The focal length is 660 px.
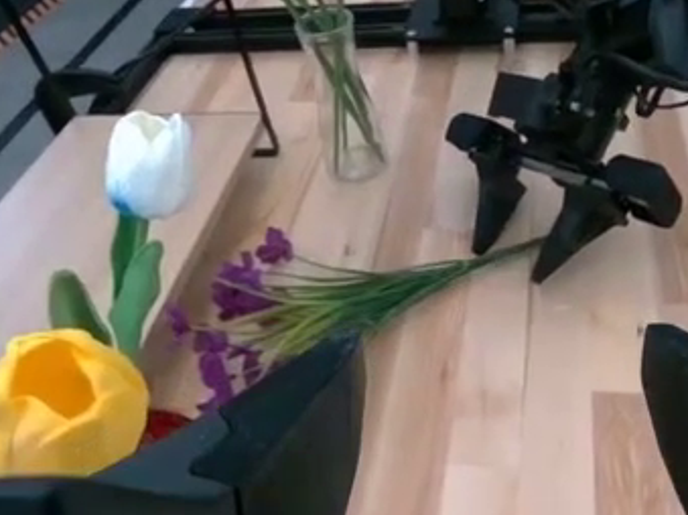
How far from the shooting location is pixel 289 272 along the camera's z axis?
533 millimetres

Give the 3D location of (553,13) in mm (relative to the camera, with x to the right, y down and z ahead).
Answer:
(229, -270, 690)

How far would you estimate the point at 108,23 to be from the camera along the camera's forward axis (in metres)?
2.842

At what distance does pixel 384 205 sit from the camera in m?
0.566

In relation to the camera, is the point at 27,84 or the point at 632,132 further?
the point at 27,84

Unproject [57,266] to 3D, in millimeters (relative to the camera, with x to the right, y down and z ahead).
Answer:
(-208, 6, 524)

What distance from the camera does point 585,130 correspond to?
0.438 m

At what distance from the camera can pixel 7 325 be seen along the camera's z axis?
1.612 feet

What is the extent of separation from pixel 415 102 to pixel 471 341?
11.94 inches

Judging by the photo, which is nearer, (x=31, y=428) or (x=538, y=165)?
(x=31, y=428)

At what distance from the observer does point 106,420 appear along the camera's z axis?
0.142 m

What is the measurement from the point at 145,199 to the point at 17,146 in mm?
2293

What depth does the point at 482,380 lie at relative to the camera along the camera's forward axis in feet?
1.404

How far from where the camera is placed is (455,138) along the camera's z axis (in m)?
0.510

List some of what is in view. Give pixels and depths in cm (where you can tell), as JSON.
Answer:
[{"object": "white tulip", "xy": [151, 165], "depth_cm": 28.3}, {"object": "clear vase", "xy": [339, 98]}, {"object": "yellow tulip", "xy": [55, 402], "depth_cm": 14.2}]

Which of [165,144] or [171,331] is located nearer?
[165,144]

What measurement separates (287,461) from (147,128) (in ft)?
0.771
